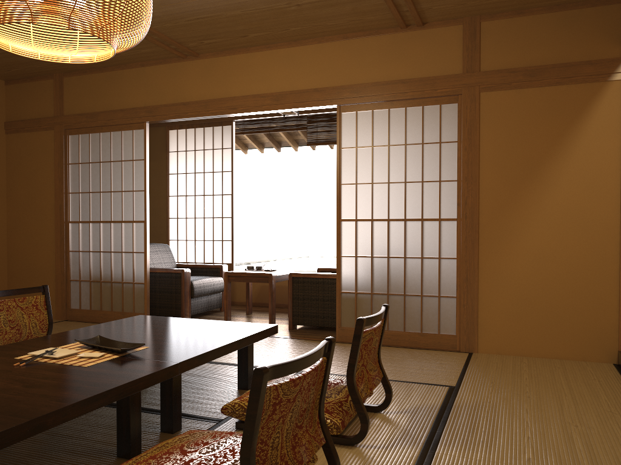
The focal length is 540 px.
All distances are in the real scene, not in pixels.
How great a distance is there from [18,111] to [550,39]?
5.10 m

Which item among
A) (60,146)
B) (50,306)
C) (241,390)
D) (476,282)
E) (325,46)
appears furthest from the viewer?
(60,146)

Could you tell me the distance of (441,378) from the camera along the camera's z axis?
3.32m

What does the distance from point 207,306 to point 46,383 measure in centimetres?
383

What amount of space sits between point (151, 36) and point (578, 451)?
13.5 feet

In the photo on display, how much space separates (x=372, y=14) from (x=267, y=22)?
2.61 ft

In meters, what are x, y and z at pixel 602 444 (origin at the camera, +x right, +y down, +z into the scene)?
(1.24, 0.86, 2.29)

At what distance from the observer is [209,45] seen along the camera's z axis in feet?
15.1

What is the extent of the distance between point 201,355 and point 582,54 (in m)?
3.26

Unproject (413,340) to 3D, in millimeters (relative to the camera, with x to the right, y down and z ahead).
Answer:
(804, 762, 4204)

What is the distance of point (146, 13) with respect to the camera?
7.35 feet

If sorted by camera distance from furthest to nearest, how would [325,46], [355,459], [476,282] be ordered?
[325,46] > [476,282] > [355,459]

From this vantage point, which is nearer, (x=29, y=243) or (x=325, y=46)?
(x=325, y=46)

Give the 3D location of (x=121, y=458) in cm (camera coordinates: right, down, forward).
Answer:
(-75, 86, 215)

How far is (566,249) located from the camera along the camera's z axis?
378 centimetres

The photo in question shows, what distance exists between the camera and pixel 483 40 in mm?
3958

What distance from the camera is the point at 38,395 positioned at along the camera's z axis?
180 centimetres

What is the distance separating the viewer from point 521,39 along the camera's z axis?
12.7ft

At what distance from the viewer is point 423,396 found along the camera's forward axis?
2953mm

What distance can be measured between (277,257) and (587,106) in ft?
25.6

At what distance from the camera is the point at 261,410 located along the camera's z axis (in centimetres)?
144

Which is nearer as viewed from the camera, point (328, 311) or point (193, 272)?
point (328, 311)

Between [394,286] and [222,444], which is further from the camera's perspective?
[394,286]
